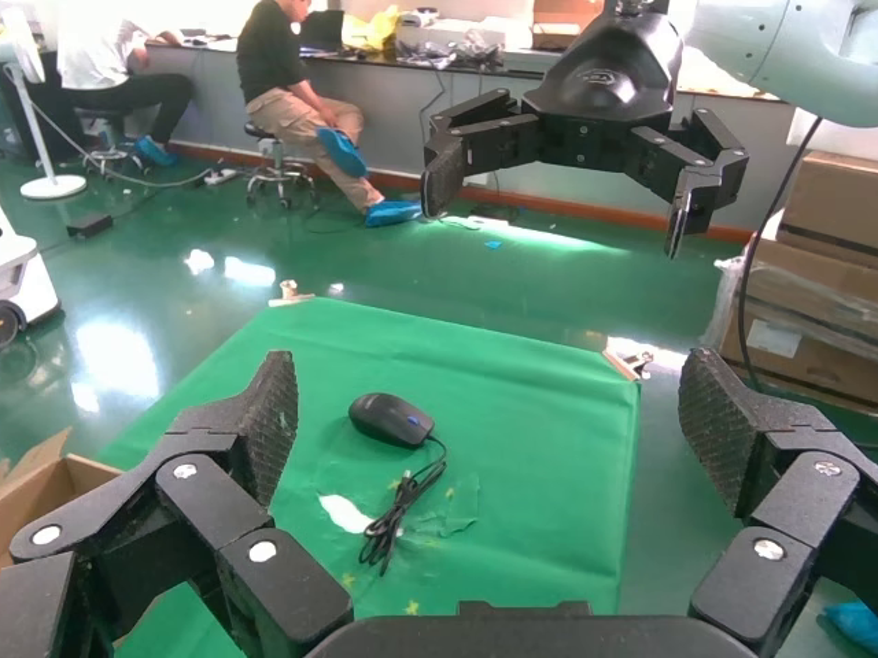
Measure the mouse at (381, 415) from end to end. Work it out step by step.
Physical size ~ 10.4 cm
Endpoints: (351, 404), (431, 434)
Size in the image = sqrt((431 - 351)**2 + (434 - 404)**2) = 85 px
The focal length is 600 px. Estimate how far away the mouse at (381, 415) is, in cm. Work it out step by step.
Depth = focal length * physical size / size in the image = 600 * 10.4 / 85 = 73.4 cm
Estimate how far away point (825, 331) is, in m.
1.878
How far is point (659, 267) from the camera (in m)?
2.993
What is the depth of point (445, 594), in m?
0.561
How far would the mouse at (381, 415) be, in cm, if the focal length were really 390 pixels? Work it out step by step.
Depth = focal length * physical size / size in the image = 390 * 10.4 / 85 = 47.7 cm
